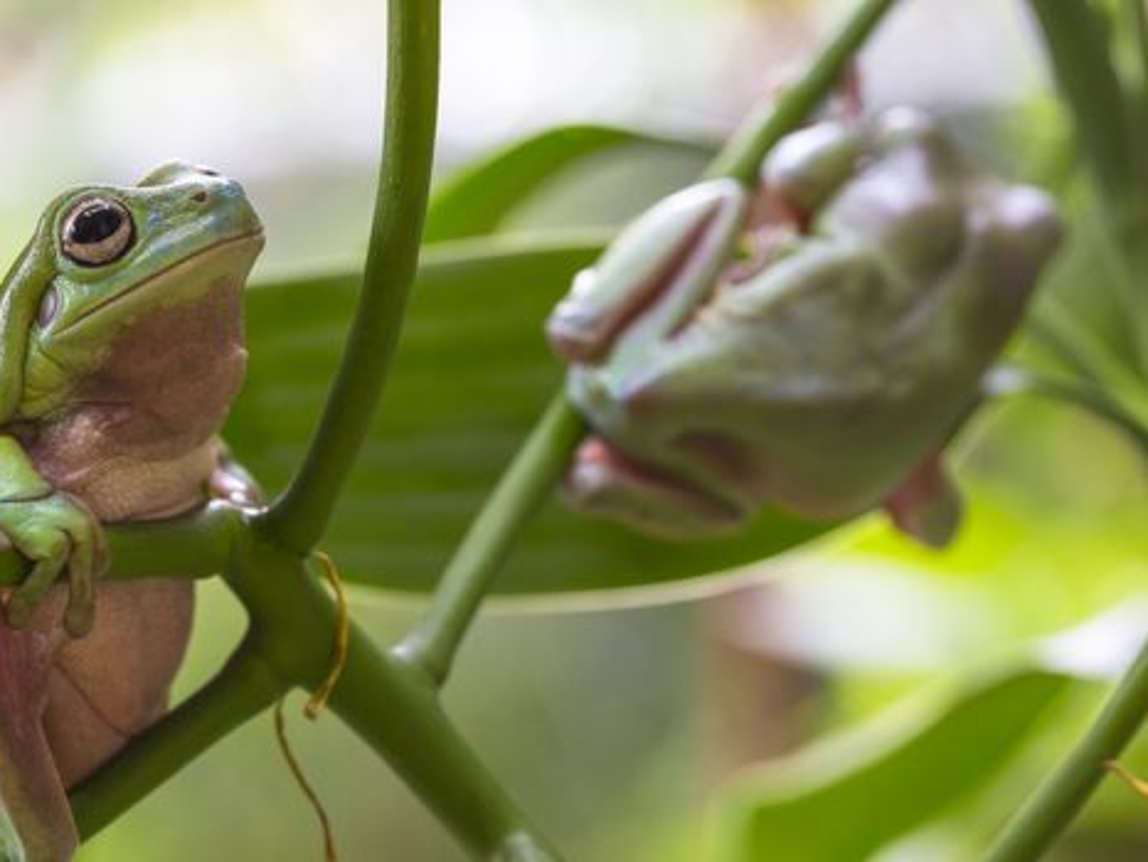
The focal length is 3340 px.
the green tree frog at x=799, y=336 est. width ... 0.05 m
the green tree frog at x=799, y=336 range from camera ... 0.42 m
